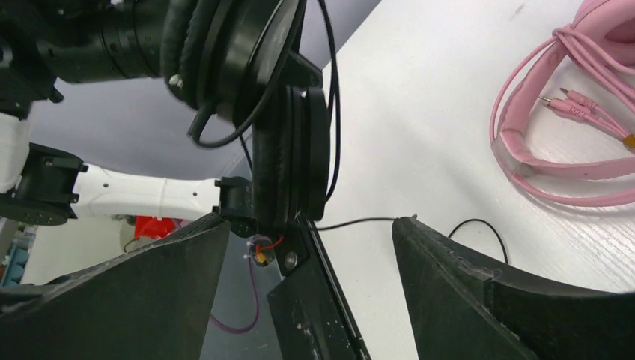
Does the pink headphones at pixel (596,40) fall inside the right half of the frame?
Yes
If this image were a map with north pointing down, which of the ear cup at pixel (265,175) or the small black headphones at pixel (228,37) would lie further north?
The ear cup
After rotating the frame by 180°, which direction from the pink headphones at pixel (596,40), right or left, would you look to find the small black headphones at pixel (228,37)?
Right
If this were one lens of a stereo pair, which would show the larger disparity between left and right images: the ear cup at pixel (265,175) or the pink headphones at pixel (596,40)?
The ear cup
